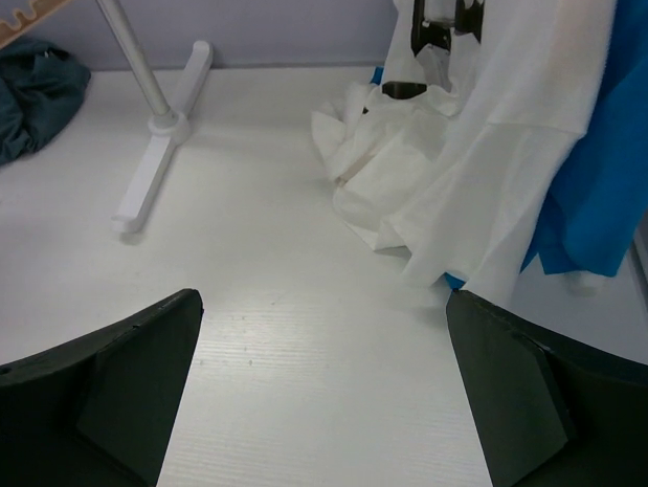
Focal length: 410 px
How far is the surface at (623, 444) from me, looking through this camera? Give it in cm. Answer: ~6.2 cm.
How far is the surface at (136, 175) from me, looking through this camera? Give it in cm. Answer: ~55.5 cm.
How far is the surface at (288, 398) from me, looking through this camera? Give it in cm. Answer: ~41.1 cm.
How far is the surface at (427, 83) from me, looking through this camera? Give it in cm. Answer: ~50.4 cm.
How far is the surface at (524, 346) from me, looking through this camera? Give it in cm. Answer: ~9.0 cm.
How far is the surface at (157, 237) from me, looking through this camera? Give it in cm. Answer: ~52.4 cm.
